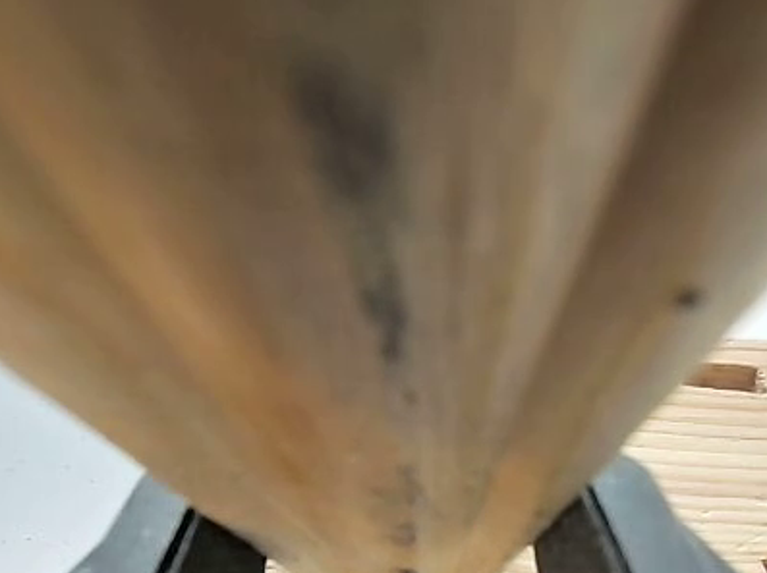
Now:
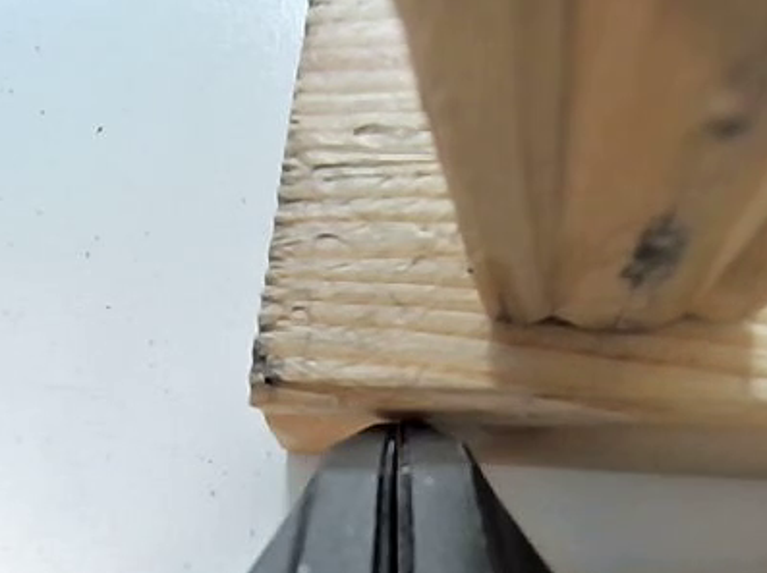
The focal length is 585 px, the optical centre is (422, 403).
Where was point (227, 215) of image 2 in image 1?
hidden
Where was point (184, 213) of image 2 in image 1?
hidden
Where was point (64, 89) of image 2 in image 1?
[111, 456]
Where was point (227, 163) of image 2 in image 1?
hidden
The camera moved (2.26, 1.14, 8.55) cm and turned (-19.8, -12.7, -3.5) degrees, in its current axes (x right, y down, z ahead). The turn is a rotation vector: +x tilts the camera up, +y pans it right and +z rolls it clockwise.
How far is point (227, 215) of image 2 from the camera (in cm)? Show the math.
Match in image 1: hidden, so can't triangulate
Estimated depth ~ 12.2 cm
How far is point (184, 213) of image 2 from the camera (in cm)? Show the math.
Match in image 1: hidden, so can't triangulate
Estimated depth ~ 12.3 cm
